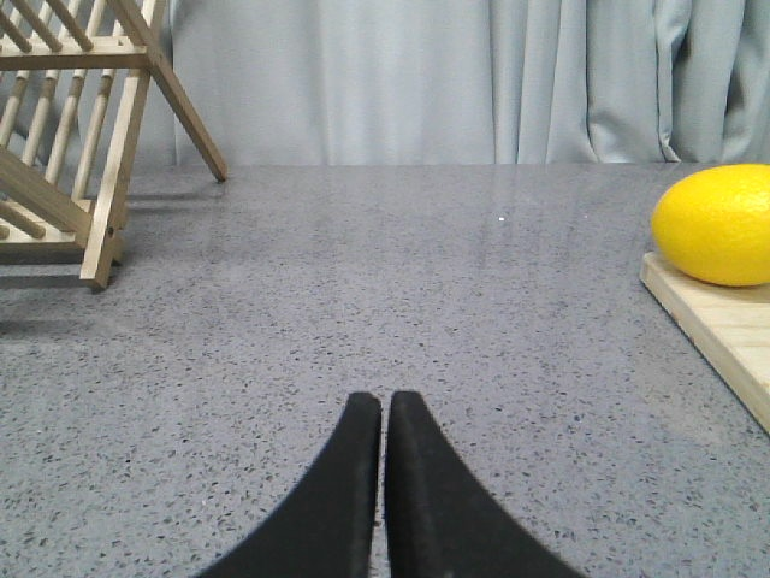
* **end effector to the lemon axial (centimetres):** 19.5
